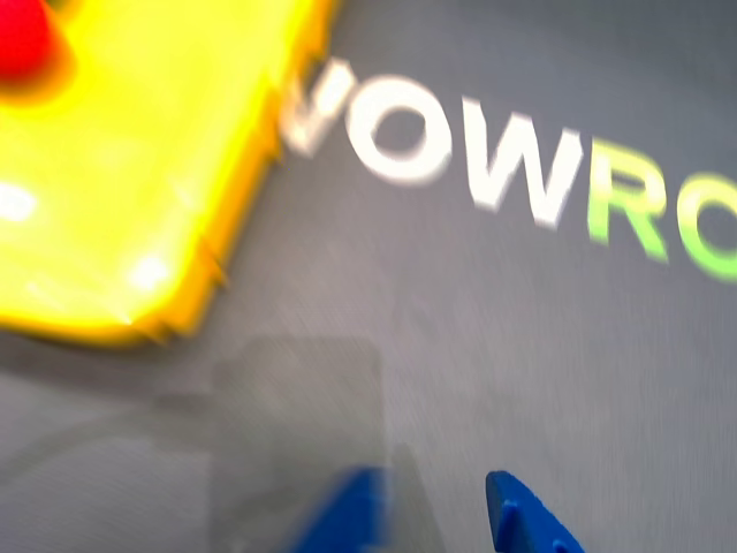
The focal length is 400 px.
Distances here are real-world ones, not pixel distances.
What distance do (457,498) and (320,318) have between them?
0.07 meters

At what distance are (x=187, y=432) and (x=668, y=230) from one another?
18.3 centimetres

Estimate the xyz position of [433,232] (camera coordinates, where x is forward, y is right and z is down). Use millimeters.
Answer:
(141, 24, -18)

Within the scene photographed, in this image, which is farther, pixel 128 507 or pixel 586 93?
pixel 586 93

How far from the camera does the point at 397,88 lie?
151 millimetres

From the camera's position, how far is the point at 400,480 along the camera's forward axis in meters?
0.12

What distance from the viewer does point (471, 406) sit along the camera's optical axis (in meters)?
0.13

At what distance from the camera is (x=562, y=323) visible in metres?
0.14

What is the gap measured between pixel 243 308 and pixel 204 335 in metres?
0.01

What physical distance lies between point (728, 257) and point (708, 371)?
0.05 metres

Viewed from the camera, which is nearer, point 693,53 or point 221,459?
point 221,459

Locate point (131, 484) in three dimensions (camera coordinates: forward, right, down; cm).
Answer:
(11.7, -6.9, 5.9)

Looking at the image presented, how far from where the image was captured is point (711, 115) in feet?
0.55

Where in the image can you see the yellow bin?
(139, 183)

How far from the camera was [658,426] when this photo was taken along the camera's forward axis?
0.444ft

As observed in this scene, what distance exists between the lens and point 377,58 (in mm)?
153

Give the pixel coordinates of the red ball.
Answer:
(23, 39)

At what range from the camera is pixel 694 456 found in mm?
134
